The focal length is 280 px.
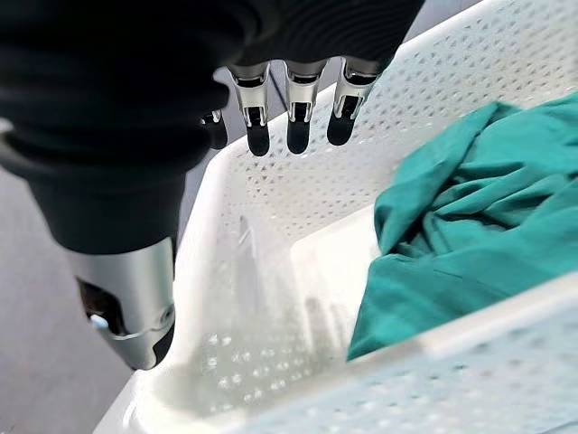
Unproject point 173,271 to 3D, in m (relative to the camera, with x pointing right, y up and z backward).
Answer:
(-0.026, -0.011, -0.073)

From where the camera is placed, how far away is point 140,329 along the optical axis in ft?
0.221

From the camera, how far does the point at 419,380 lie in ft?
0.244

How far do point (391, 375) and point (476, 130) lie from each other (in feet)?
0.821

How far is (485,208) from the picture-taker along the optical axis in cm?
20.2

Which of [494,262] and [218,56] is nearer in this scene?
[218,56]

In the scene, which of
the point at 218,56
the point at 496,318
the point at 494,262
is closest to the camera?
the point at 218,56

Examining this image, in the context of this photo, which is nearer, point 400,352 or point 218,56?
point 218,56

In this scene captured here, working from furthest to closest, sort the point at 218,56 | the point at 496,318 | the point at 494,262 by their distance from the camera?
1. the point at 494,262
2. the point at 496,318
3. the point at 218,56

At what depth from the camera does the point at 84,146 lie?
0.129 feet

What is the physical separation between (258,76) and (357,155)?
172mm

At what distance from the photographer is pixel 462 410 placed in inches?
3.45

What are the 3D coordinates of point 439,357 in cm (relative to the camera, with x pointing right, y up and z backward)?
(4.1, -3.1, -7.1)

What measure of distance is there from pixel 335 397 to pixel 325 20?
94mm

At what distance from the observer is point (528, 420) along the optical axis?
9.7 cm

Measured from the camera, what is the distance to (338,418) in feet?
0.264

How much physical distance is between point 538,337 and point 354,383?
4.6 cm

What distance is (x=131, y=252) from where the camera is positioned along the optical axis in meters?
0.052

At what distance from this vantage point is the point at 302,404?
0.076 metres

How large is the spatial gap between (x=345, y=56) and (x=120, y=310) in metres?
0.090

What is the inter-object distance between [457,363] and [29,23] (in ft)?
0.334

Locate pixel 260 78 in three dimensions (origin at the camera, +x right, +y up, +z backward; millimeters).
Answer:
(-6, 59, -112)

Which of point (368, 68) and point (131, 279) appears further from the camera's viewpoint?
point (368, 68)
